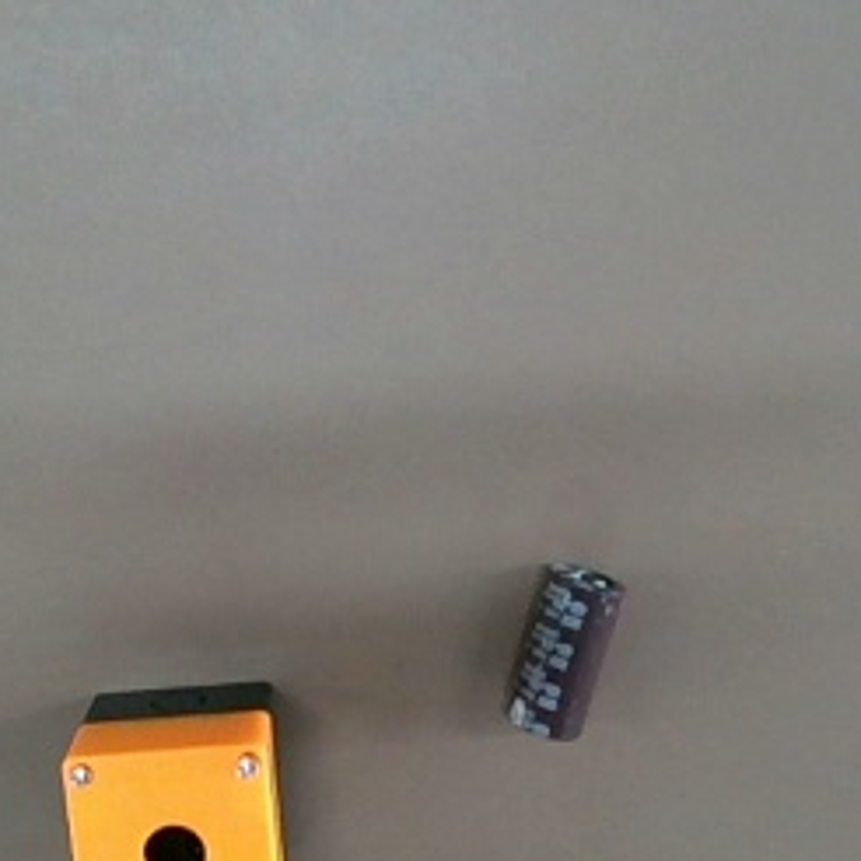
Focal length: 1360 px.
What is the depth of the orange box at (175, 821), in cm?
48.0
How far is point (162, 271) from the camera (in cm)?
49.6
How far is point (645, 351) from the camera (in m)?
0.508
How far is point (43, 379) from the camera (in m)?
0.504
